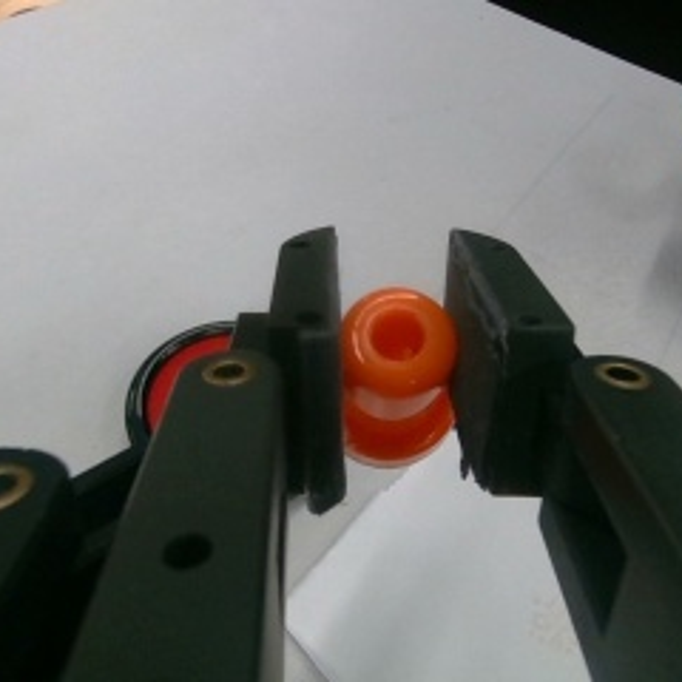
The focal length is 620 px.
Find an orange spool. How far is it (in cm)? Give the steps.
Pixel: (396, 328)
Opposite edges: (399, 288), (399, 464)
Apparent size = 464 - 288 = 176 px
Physical size ≈ 3.0 cm
Distance from the camera = focal length * physical size / apparent size = 620 * 3.0 / 176 = 10.6 cm
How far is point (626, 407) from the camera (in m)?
0.07
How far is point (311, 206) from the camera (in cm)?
28.4
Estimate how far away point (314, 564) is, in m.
0.18
